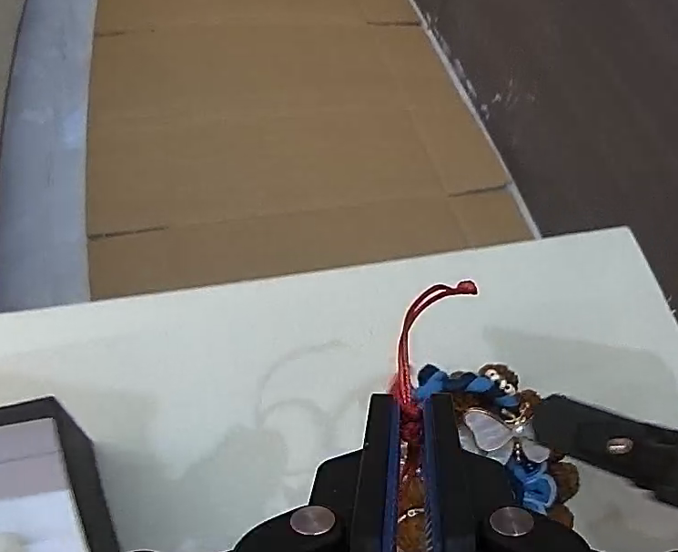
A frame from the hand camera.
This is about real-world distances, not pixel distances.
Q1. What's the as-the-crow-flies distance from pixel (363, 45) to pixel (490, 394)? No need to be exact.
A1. 0.96 m

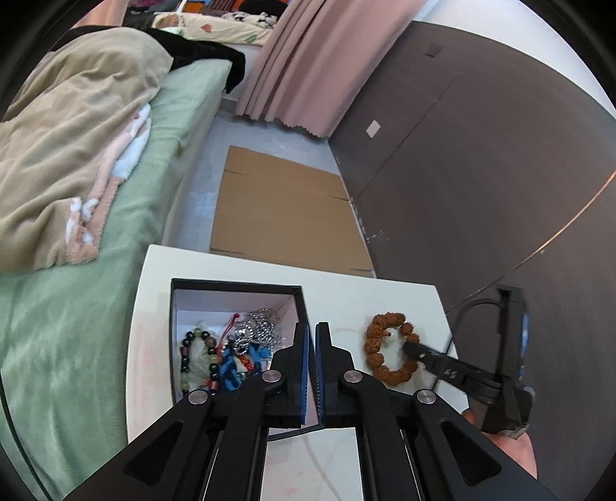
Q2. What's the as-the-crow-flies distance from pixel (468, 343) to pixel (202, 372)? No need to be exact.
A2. 0.73 m

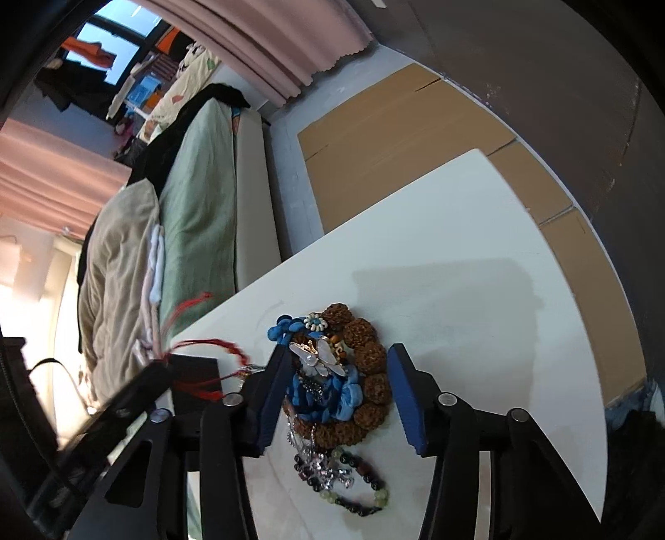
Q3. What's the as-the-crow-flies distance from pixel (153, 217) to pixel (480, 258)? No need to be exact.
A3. 0.69 m

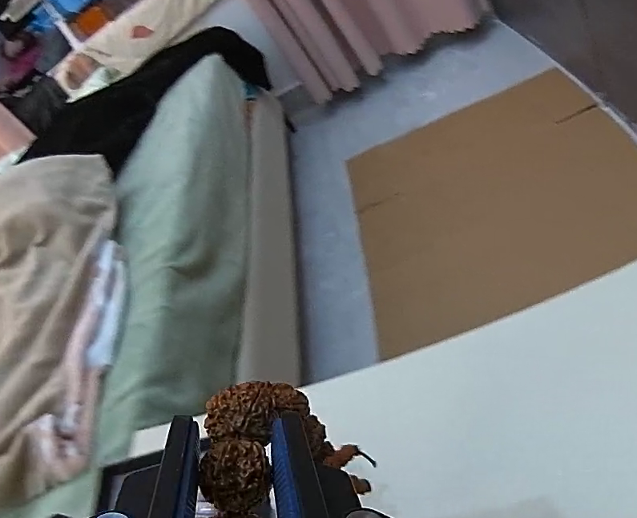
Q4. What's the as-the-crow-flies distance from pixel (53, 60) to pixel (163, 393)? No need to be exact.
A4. 2.03 m

